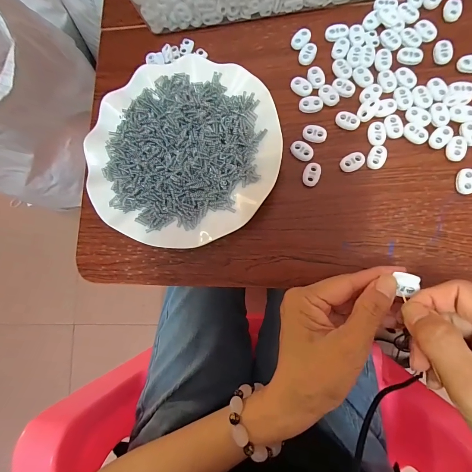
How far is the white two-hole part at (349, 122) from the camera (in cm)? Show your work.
Edge pixels: (335, 121), (360, 121)
Real span ≈ 2.4 cm
Span in pixels = 360 - 335 = 25 px
Focal length ≈ 290 px
Depth = focal length · real span / span in pixels = 290 · 2.4 / 25 = 27.8 cm
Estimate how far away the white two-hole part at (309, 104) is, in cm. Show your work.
Edge pixels: (298, 104), (323, 104)
Real span ≈ 2.4 cm
Span in pixels = 323 - 298 = 25 px
Depth = focal length · real span / span in pixels = 290 · 2.4 / 25 = 27.8 cm
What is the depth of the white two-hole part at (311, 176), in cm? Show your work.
Edge pixels: (311, 162), (311, 187)
Real span ≈ 2.3 cm
Span in pixels = 187 - 162 = 25 px
Depth = focal length · real span / span in pixels = 290 · 2.3 / 25 = 26.7 cm
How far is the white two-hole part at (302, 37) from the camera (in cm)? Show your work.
Edge pixels: (291, 47), (310, 30)
Real span ≈ 2.5 cm
Span in pixels = √((310 - 291)² + (47 - 30)²) = 25 px
Depth = focal length · real span / span in pixels = 290 · 2.5 / 25 = 29.0 cm
